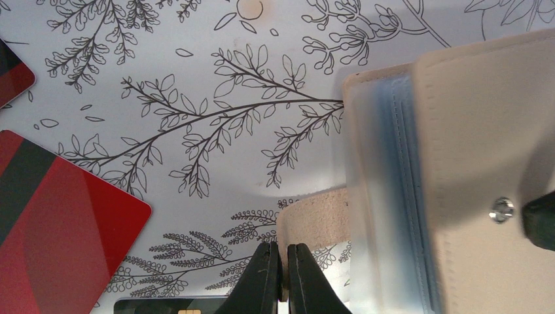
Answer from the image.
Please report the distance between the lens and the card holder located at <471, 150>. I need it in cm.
About 8.6 centimetres from the camera.
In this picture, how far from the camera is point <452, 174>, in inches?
It's 3.4 inches away.
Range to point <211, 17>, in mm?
Roughly 96 millimetres.
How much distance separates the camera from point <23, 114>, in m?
0.091 metres.
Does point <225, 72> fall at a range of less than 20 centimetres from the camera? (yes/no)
yes
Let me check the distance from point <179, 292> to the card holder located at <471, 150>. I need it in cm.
11.3 centimetres
